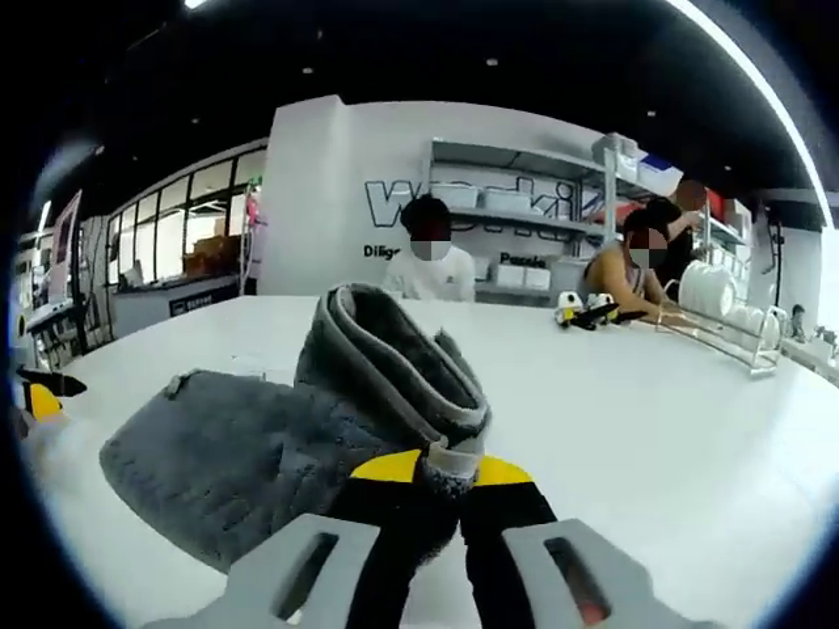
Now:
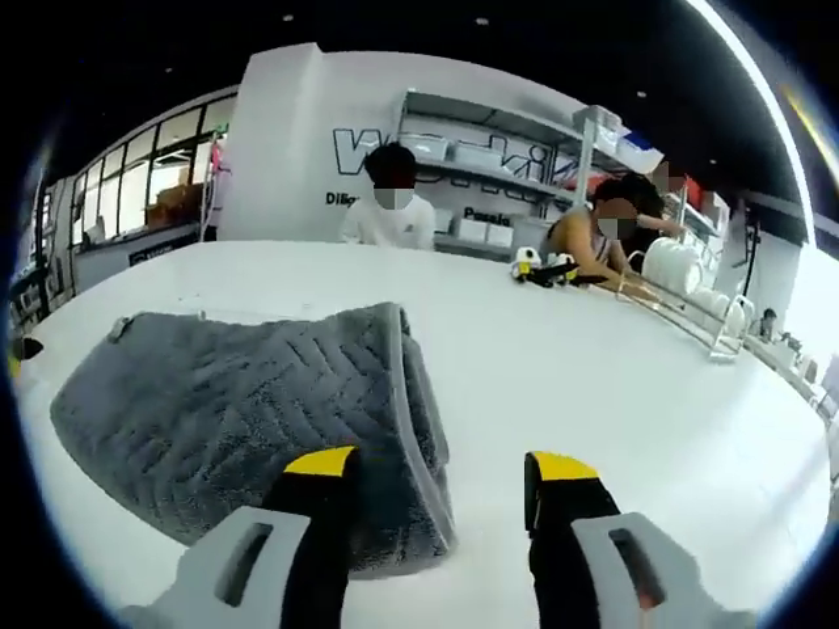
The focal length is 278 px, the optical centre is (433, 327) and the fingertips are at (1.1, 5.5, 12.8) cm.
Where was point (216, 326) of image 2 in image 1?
[281, 390]
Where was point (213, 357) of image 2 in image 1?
[283, 421]
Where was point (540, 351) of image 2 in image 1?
[591, 397]
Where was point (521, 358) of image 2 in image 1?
[574, 406]
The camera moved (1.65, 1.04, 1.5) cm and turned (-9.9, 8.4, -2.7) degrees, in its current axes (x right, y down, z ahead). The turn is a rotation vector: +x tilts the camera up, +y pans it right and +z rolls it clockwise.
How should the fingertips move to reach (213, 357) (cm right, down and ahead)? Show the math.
In image 1: (283, 421)
Lens distortion: too large to triangulate
Depth ≈ 16.7 cm
Right of the camera ≈ -17.4 cm
Down from the camera ≈ 2.4 cm
From the fingertips = (right, down, depth) - fingertips = (-17.4, 2.4, 16.7) - (1.1, 5.5, 12.8) = (-18.5, -3.1, 3.9) cm
If I closed now, would that point be between the fingertips? no
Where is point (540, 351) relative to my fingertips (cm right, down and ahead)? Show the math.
In image 1: (591, 397)
Lens distortion: too large to triangulate
Depth ≈ 32.1 cm
Right of the camera ≈ 13.1 cm
Down from the camera ≈ 3.0 cm
From the fingertips = (right, down, depth) - fingertips = (13.1, 3.0, 32.1) - (1.1, 5.5, 12.8) = (12.0, -2.5, 19.3) cm
If I closed now, would that point be between the fingertips? no
